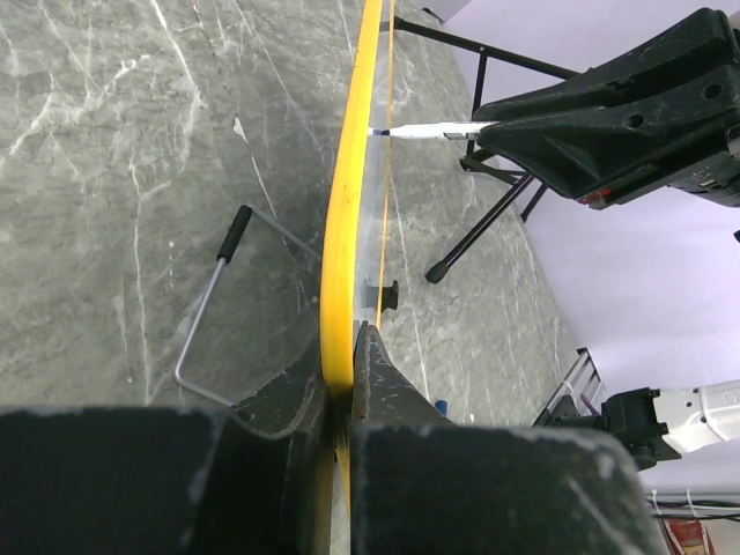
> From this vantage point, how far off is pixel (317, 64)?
51.1 centimeters
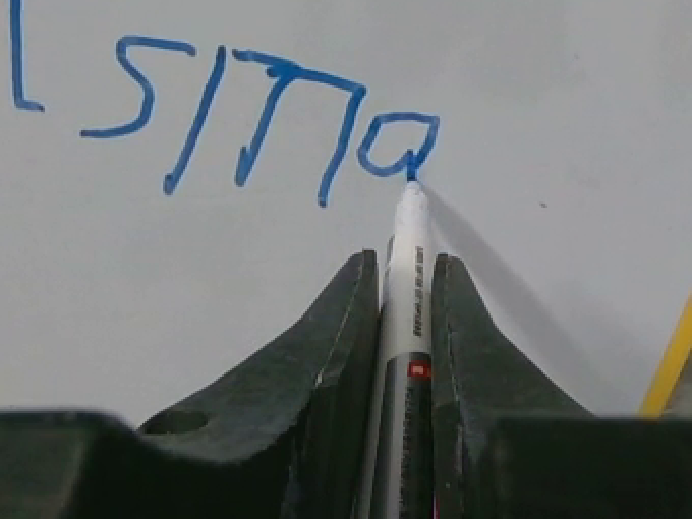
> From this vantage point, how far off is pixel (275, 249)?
21.8 centimeters
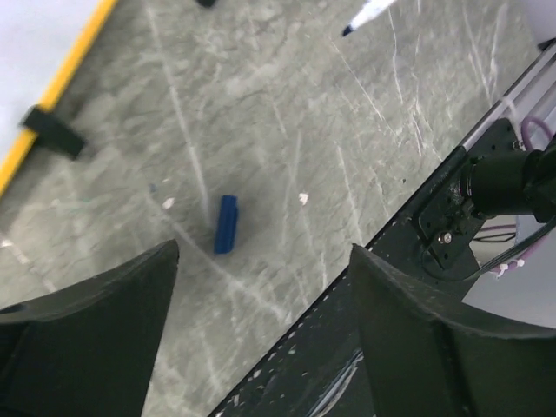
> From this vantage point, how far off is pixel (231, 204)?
24.5 centimeters
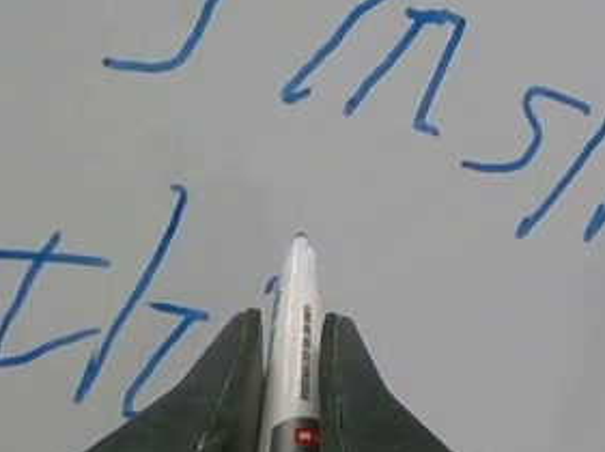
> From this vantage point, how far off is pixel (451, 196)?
23.7 centimeters
